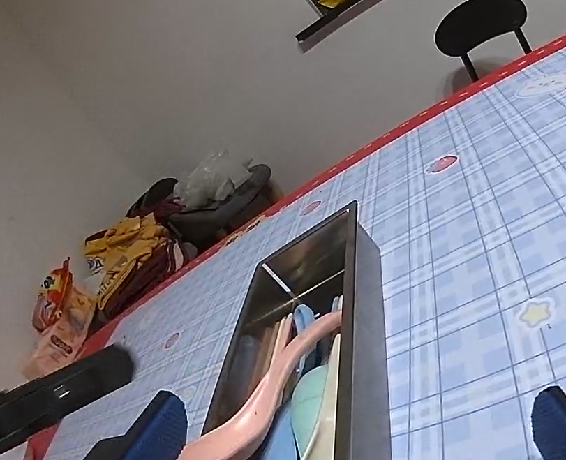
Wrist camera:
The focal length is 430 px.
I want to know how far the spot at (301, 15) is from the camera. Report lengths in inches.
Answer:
That's 44.6 inches.
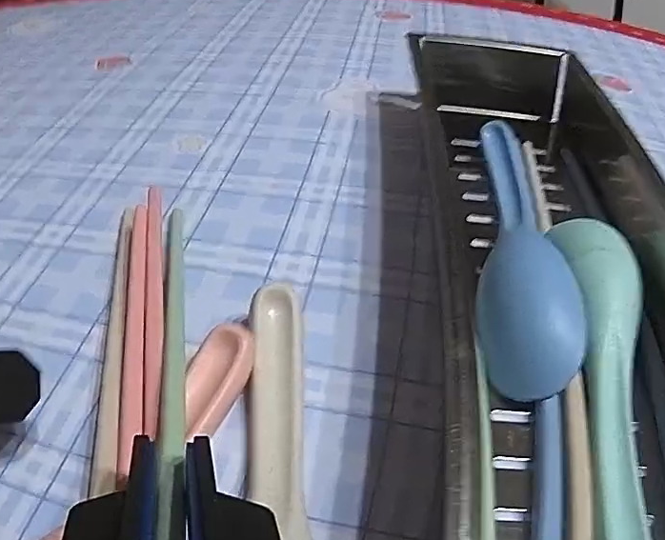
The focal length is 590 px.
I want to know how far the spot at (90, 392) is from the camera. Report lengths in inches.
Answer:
That's 6.6 inches.
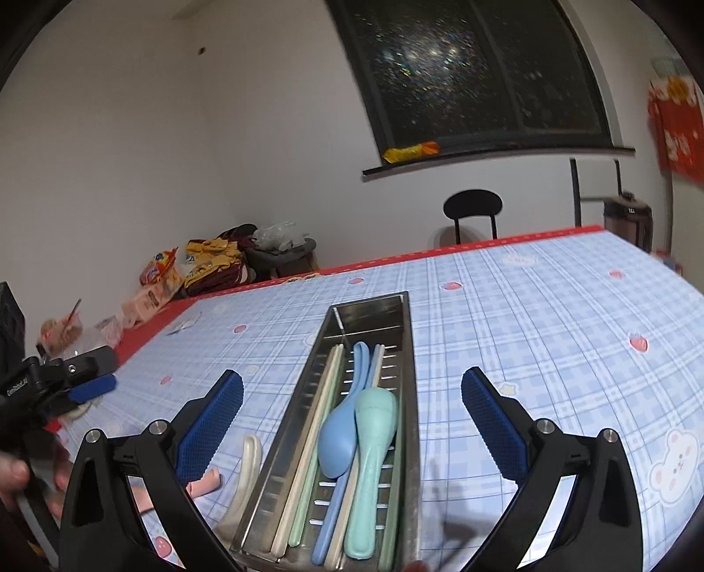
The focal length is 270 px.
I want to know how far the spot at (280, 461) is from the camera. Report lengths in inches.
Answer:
That's 5.9 inches.
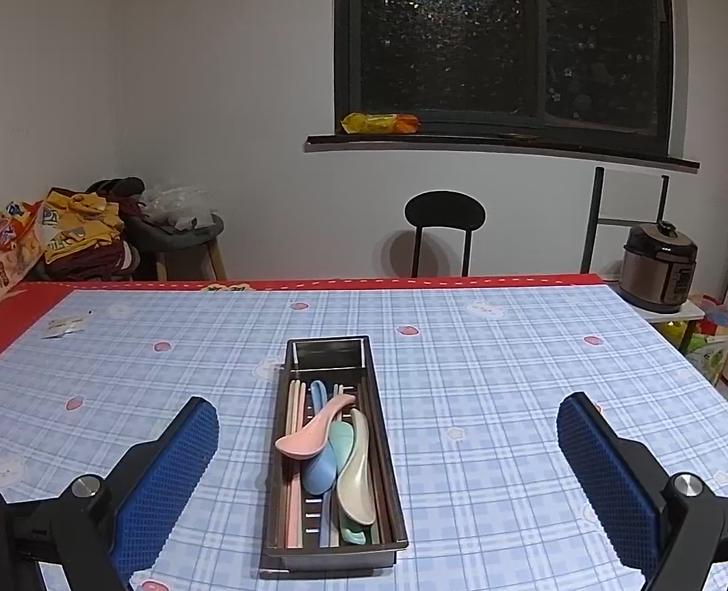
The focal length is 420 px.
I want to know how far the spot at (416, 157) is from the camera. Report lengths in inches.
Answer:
That's 53.2 inches.
